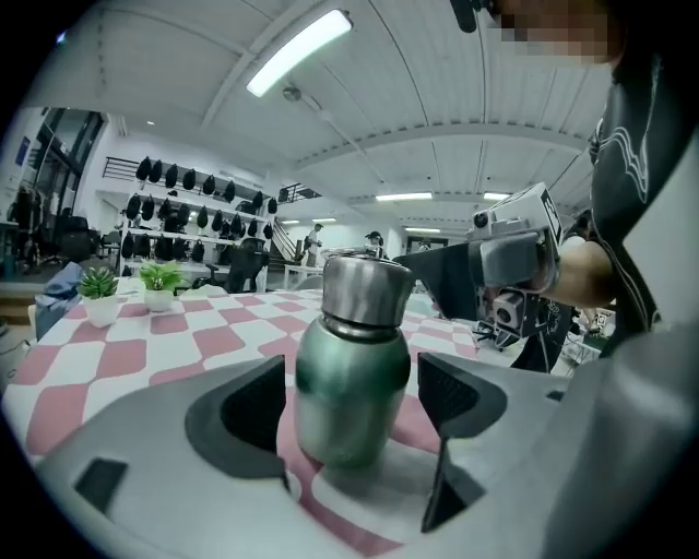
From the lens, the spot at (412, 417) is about 0.124 m away.
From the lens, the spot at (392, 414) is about 0.088 m away.
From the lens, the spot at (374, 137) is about 2.014 m away.
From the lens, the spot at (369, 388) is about 0.080 m away.
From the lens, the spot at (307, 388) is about 0.086 m away.
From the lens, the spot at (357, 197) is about 4.443 m away.
